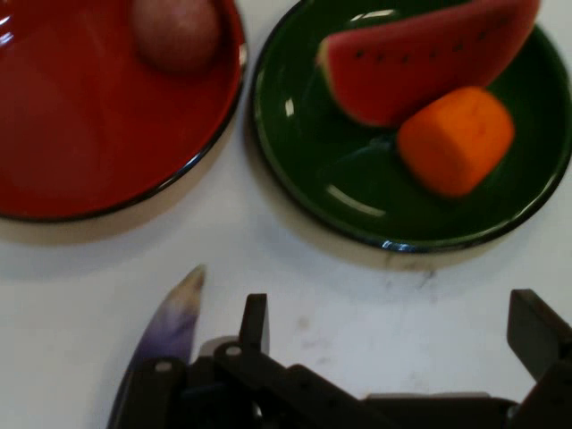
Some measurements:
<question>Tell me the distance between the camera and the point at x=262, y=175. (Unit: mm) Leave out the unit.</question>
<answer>393</answer>
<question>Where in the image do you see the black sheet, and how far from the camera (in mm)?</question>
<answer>Not visible.</answer>
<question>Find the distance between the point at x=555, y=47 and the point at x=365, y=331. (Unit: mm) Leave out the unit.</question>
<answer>246</answer>
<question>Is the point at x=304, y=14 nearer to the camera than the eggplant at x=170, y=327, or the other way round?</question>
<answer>eggplant at x=170, y=327</answer>
